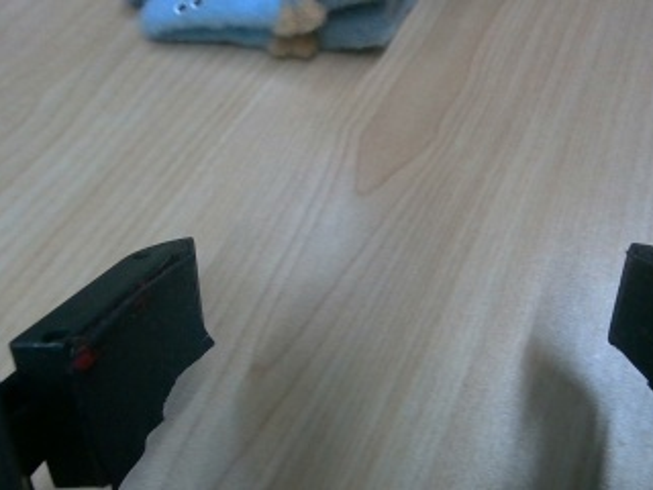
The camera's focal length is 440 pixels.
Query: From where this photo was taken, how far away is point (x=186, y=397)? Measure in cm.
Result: About 11.0 cm
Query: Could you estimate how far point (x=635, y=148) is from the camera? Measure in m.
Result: About 0.131 m
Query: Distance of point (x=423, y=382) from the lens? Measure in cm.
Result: About 10.4 cm
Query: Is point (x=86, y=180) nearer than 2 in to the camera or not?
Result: No
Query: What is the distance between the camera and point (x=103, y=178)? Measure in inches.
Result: About 5.9 in
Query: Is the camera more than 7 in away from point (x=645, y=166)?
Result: No
